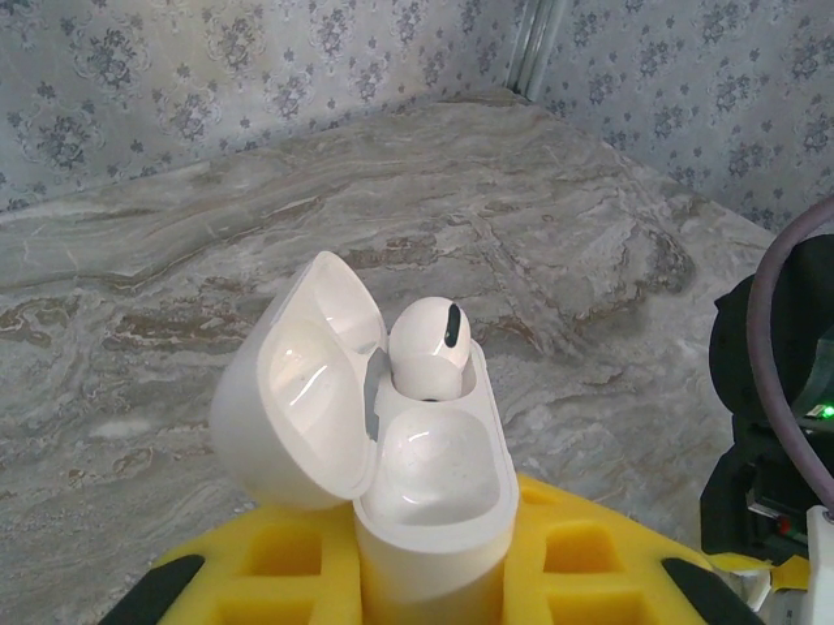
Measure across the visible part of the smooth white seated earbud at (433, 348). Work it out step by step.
Actual size ≈ 1.2 cm
Endpoints: (388, 348), (469, 348)
Size in the image = 469 − 388 = 81 px
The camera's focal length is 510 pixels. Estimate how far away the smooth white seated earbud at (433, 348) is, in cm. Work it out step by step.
Distance = focal length × actual size / size in the image = 510 × 1.2 / 81 = 7.6 cm
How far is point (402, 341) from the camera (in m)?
0.08
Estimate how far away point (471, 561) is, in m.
0.06
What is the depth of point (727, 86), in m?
0.61
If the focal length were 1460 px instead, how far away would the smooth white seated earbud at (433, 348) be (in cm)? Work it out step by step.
Distance = focal length × actual size / size in the image = 1460 × 1.2 / 81 = 21.6 cm
